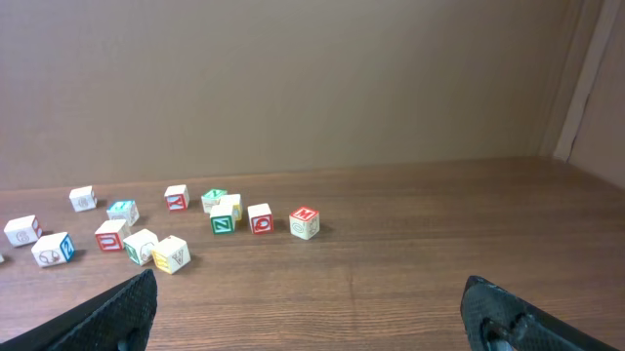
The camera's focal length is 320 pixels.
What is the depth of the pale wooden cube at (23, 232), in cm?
45.5
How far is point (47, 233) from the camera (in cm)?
47.1
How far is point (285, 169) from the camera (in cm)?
63.5
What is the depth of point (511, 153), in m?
0.641
